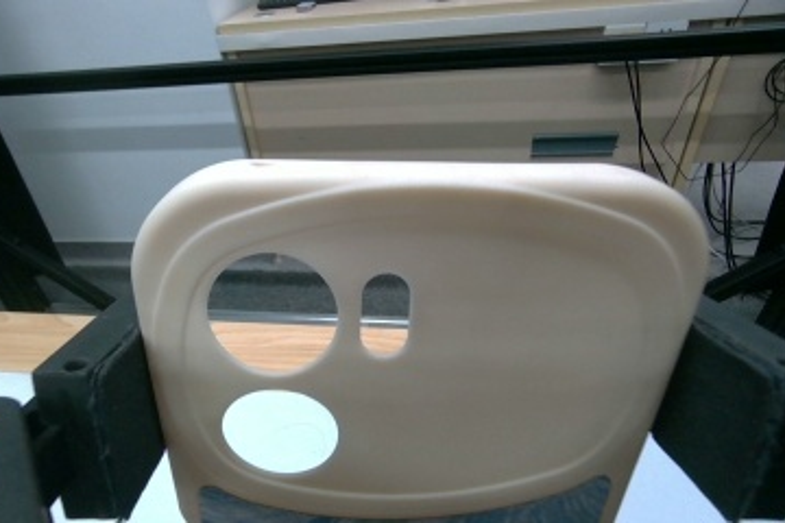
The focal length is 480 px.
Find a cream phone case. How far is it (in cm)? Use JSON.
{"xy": [421, 327], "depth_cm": 6.8}
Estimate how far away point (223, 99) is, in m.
1.32
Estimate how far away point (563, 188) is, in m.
0.06
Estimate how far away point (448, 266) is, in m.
0.06
